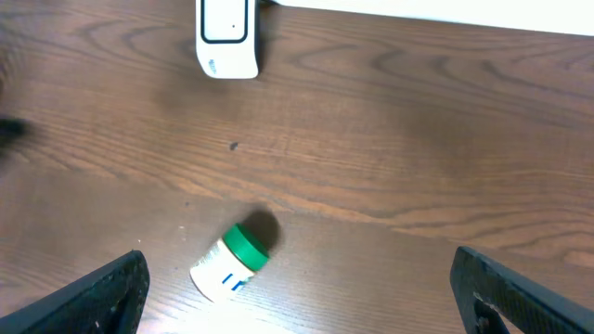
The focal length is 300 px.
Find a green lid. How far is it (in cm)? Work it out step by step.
Position in the image: (242, 242)
Endpoints: (229, 230), (263, 265)
Apparent size = √((263 - 229)² + (265 - 230)²) = 49 px
Real size ≈ 6.3 cm
Distance from the camera = focal length × real size / apparent size = 300 × 6.3 / 49 = 38.6 cm
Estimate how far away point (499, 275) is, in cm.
7.8
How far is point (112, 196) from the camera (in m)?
0.470
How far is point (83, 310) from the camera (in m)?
0.064
